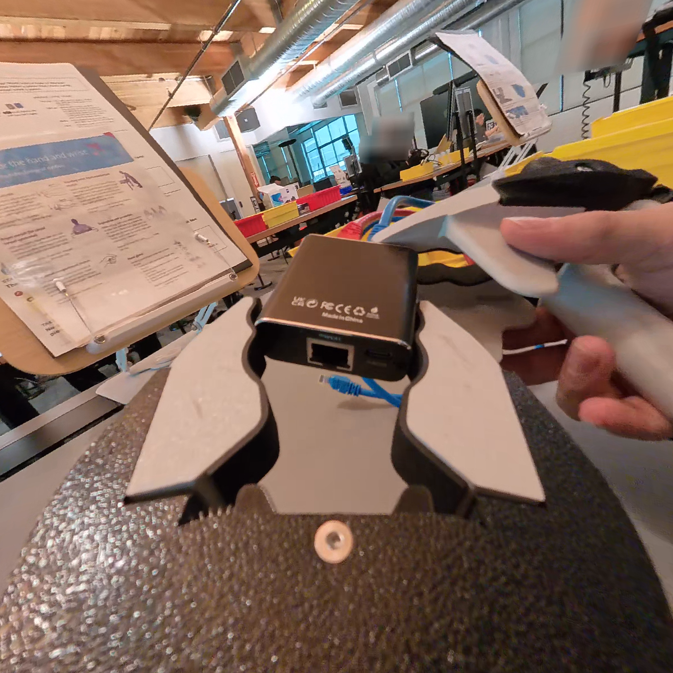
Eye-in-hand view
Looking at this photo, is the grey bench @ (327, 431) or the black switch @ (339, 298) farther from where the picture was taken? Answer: the grey bench
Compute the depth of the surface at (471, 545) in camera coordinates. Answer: approx. 2.0 inches
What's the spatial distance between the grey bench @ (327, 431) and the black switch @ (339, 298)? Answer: approx. 7.4 inches
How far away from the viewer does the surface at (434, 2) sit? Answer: approx. 180.3 inches
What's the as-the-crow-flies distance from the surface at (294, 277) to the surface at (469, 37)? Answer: approx. 58.4 inches
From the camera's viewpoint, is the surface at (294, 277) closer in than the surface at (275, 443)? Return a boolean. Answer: false
